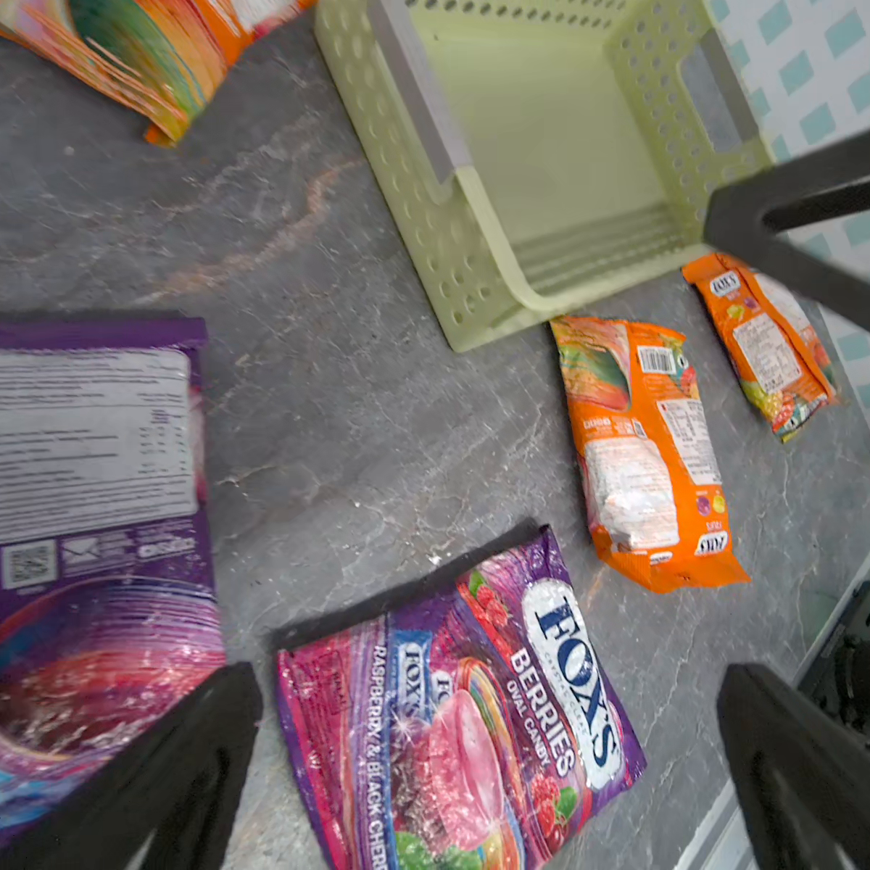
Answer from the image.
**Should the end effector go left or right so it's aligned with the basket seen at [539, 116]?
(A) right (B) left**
(A)

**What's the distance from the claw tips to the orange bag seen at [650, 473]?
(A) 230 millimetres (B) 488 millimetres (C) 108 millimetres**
(A)

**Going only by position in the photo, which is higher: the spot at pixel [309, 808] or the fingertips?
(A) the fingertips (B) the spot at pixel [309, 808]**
(A)

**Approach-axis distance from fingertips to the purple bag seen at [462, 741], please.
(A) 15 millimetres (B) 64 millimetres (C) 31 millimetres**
(B)

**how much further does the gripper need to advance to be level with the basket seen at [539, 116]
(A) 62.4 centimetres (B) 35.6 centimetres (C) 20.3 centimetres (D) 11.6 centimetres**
(B)

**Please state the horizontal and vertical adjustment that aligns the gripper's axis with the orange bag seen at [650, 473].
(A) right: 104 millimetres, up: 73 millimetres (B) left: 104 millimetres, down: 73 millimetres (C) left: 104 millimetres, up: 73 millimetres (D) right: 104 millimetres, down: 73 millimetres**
(D)

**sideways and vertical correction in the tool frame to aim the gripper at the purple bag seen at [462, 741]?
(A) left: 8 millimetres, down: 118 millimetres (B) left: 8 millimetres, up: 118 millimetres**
(A)

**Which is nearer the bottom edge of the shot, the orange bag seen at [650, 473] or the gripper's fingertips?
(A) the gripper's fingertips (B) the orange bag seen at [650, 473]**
(A)

